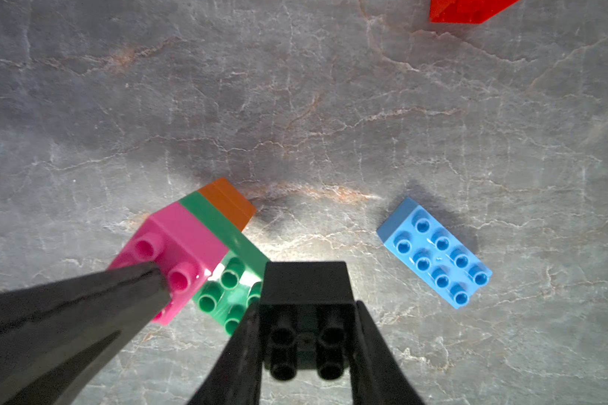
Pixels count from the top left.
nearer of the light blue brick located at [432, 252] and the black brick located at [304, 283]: The black brick
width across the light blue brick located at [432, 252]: 3 cm
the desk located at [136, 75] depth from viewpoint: 16 cm
